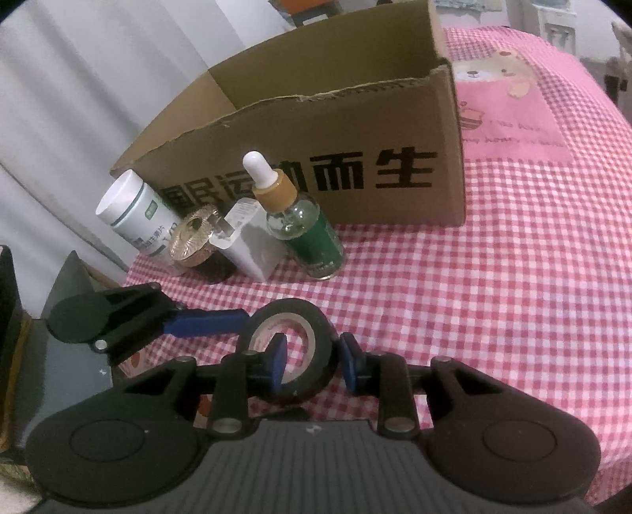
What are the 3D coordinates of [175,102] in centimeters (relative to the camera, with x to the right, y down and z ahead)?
(-16.9, -20.1, 28.6)

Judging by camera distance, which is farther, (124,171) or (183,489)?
(124,171)

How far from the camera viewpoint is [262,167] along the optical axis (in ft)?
0.438

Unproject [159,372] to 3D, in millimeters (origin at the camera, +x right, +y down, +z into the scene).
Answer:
(-48, 32, 78)

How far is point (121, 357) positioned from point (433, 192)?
196 millimetres

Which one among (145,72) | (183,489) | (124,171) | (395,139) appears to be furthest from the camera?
(145,72)

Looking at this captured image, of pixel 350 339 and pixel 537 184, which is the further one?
pixel 537 184

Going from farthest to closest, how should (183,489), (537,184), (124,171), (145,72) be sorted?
(145,72) → (124,171) → (537,184) → (183,489)

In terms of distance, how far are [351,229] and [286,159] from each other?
7.0cm

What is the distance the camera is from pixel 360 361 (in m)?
0.104

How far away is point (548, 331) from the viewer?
116 mm

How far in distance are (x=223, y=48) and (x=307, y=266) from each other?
4.696 feet

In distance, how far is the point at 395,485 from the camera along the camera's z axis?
38mm

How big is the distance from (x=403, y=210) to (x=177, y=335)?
0.160 m

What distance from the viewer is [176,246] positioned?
0.730 feet

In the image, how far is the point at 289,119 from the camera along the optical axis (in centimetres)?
13.5

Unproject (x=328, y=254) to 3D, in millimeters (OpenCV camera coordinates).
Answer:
(8, -9, 178)

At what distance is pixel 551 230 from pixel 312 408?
0.179 meters

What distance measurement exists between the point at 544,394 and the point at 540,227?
0.332 feet

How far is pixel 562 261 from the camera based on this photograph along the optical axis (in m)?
0.128

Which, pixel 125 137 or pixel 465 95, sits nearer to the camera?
pixel 465 95

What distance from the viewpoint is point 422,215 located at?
0.174 meters

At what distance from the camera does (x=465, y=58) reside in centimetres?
27.7
